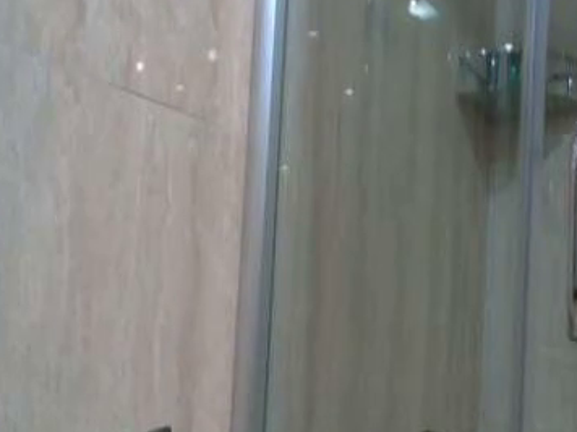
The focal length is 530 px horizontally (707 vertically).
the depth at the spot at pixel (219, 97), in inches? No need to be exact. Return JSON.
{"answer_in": 30}
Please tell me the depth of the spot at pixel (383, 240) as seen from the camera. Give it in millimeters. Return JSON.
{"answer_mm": 1016}
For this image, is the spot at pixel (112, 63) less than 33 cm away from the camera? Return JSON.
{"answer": false}
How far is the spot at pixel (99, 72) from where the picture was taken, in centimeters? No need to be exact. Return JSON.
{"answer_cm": 63}
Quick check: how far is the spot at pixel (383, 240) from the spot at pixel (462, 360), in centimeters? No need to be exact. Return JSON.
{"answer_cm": 43}
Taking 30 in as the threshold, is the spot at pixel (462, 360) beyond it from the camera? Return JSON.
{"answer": true}
